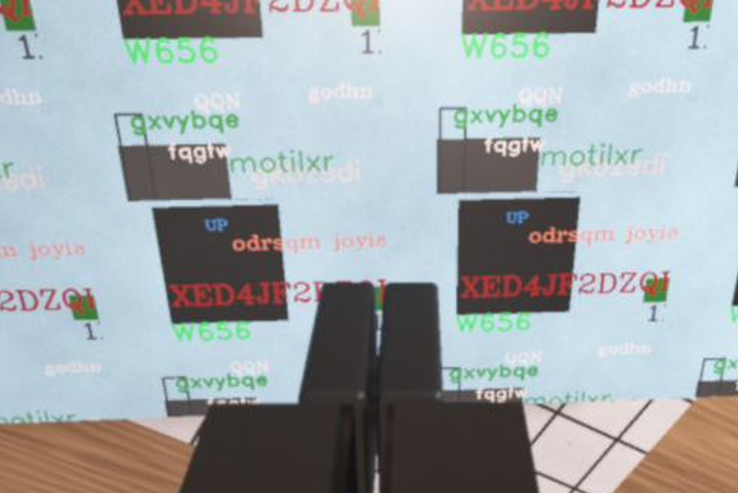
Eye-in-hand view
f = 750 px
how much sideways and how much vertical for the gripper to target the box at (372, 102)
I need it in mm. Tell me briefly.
7 millimetres to the left and 2 millimetres up.
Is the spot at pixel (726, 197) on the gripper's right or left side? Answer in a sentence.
It's right for the spot at pixel (726, 197).
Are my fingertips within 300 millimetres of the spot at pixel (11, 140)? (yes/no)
yes
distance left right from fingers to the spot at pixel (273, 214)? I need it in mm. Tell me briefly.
Close to 38 millimetres to the left.
